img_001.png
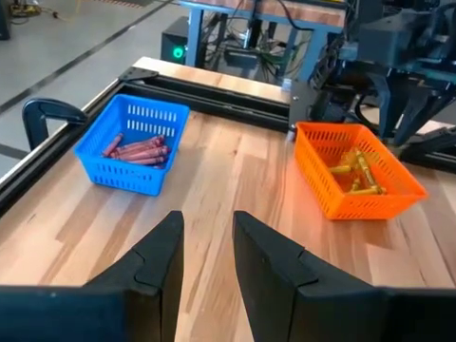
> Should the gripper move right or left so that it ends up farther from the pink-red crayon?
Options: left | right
right
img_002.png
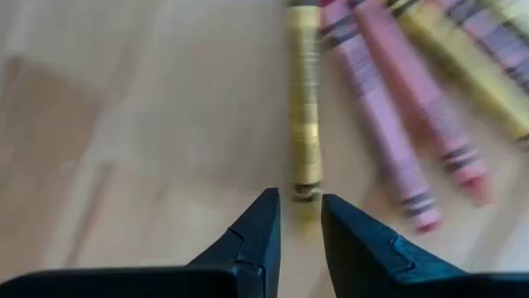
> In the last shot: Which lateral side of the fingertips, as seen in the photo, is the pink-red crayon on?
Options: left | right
right
